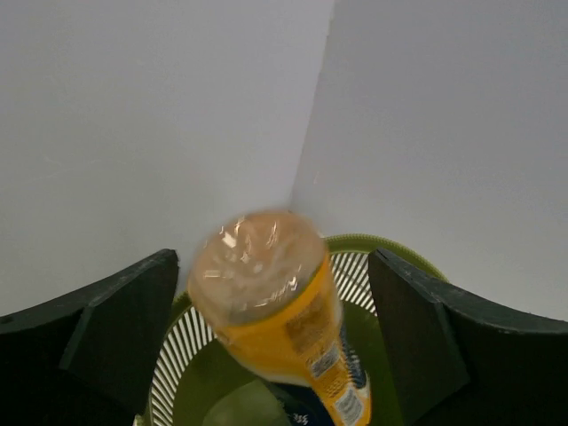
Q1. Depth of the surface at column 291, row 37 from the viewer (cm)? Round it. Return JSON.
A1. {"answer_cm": 41}

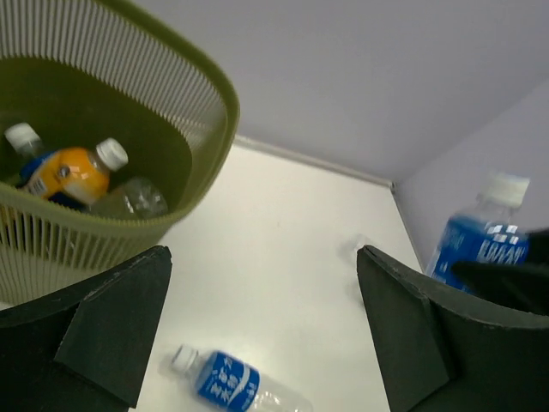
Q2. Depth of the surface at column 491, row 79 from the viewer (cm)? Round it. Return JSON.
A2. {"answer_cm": 76}

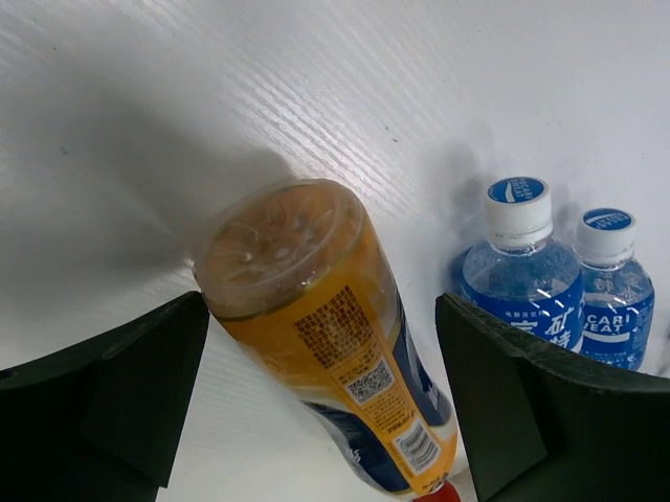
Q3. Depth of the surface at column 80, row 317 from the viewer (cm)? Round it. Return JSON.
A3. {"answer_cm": 15}

